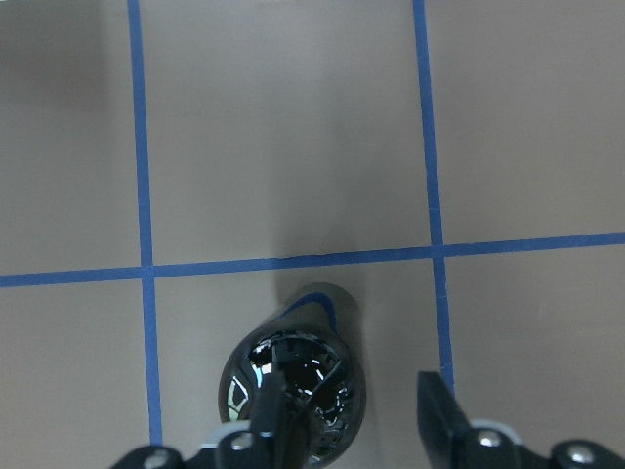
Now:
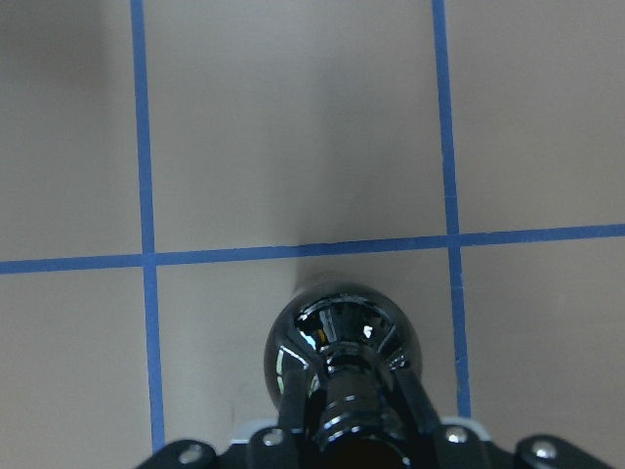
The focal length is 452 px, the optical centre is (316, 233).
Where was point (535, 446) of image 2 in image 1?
on the gripper
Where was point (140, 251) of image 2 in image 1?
[138, 264]
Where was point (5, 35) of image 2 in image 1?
[11, 61]
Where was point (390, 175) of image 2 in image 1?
[376, 189]
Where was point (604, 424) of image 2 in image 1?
[585, 428]
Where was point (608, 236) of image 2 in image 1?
[587, 246]
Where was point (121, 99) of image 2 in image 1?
[120, 119]
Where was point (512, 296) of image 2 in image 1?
[494, 304]
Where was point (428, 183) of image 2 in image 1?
[412, 196]
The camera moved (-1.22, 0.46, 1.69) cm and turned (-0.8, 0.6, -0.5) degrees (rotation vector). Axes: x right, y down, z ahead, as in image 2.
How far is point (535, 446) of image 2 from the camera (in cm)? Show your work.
Match in image 1: it moves with the camera, so can't triangulate
Depth by eye ≈ 10.6 cm
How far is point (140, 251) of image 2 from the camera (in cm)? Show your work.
Match in image 1: (138, 264)
Lens distortion: small
Without the rotation = (138, 264) rotated by (0.8, -0.6, 0.5) degrees = (132, 256)
Shift in x = 132 − 140 = -8 px, too small to triangulate
Depth by eye ≈ 35.5 cm
